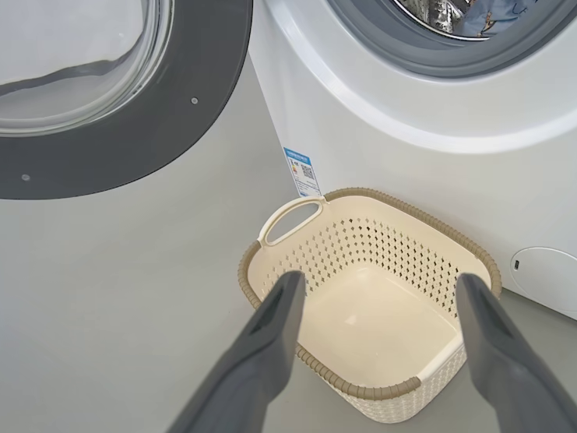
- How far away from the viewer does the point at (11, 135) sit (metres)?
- 0.433 metres.
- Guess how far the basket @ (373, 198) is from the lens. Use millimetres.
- Roughly 502 millimetres from the viewpoint.
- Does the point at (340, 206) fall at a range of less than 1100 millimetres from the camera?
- yep
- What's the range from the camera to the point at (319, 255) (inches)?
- I'd estimate 21.8 inches.
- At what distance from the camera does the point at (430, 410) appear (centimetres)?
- 39.4 centimetres or so.
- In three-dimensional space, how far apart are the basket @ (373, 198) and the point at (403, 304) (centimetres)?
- About 15.6 centimetres apart.
